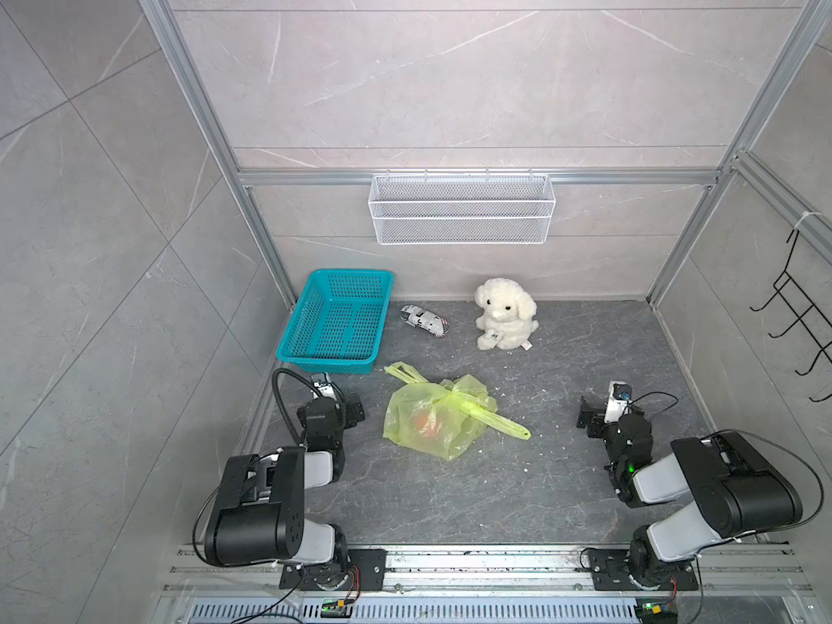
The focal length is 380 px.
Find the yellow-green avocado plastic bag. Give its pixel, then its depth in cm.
(436, 420), 79.4 cm
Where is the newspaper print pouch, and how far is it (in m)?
(427, 321), 1.124 m
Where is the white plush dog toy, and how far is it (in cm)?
(508, 313), 96.9 cm
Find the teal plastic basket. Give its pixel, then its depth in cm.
(339, 321), 117.1 cm
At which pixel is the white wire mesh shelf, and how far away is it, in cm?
(402, 214), 90.1 cm
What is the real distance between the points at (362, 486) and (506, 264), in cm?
73.8
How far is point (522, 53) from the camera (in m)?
0.748
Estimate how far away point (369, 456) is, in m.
0.909
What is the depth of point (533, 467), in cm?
88.7
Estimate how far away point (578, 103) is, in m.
0.818
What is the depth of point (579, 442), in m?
0.931
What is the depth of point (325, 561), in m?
0.624
